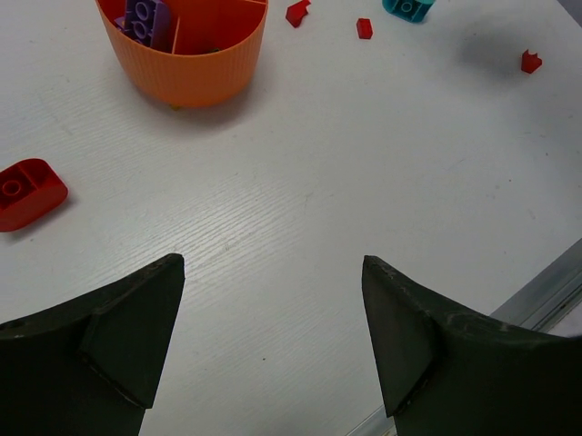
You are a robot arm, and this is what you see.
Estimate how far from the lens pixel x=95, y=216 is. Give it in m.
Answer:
0.332m
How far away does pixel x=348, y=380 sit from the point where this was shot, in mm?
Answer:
333mm
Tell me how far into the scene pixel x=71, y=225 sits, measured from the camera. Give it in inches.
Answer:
12.8in
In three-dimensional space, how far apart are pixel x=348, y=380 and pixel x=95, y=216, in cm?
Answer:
28.3cm
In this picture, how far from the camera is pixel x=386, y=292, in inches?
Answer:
4.4in
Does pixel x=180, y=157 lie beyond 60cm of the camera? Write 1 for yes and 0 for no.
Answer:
0
